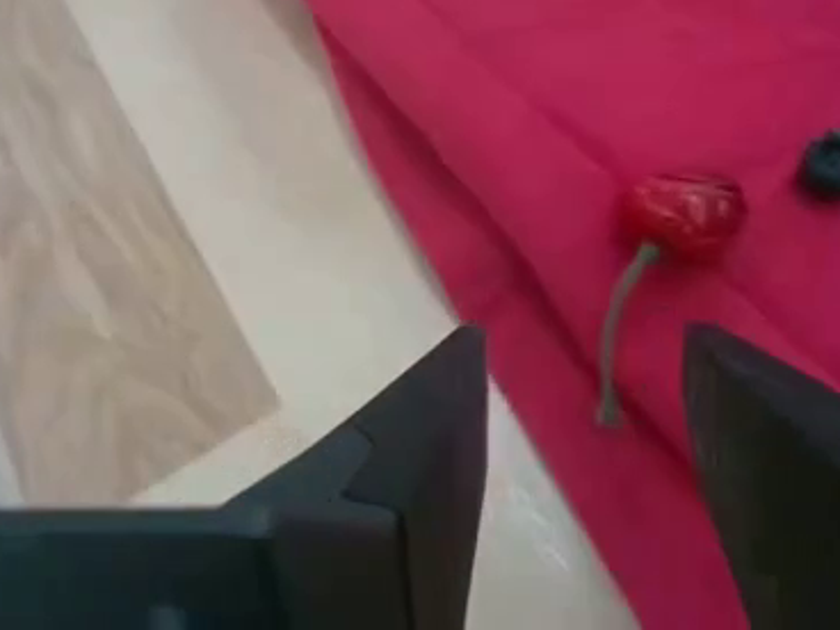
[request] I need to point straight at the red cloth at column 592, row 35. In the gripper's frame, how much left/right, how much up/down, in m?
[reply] 0.007 metres to the right; 0.035 metres up.
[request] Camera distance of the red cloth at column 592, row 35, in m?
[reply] 0.179 metres.
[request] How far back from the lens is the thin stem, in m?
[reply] 0.142 metres.
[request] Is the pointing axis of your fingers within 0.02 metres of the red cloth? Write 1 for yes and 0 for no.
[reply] 0
